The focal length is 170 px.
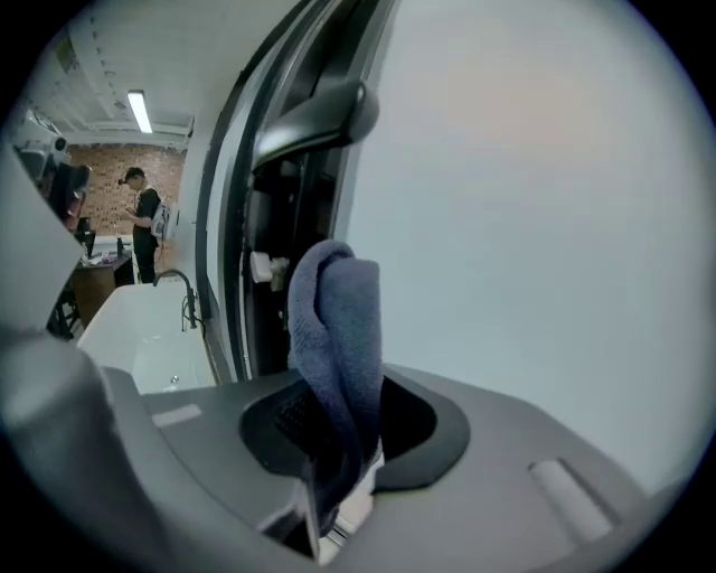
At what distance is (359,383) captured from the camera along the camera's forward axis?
2.93 inches

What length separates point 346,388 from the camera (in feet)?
0.249

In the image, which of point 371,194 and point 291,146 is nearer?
point 291,146

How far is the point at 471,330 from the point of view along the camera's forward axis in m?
0.084

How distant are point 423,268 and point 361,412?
3.51 inches

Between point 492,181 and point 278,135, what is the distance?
0.127m

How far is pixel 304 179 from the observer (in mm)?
122

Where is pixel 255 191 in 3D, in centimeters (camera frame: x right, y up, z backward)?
(-10.0, 8.8, -13.8)

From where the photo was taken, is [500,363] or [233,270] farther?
[233,270]

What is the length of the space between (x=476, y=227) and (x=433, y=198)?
0.030 metres

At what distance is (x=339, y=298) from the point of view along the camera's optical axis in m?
0.073

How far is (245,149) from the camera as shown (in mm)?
143

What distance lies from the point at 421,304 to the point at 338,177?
11.7cm

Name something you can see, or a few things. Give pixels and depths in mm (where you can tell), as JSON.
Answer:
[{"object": "dark blue cloth", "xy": [337, 348], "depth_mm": 73}, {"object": "handle", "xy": [314, 118]}, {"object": "person", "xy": [143, 218]}]

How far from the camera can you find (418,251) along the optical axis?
0.326 ft

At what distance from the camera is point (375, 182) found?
112 millimetres

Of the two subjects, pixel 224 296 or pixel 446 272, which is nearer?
pixel 446 272

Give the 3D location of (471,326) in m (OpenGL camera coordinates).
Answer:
(0.065, -0.025, -0.084)
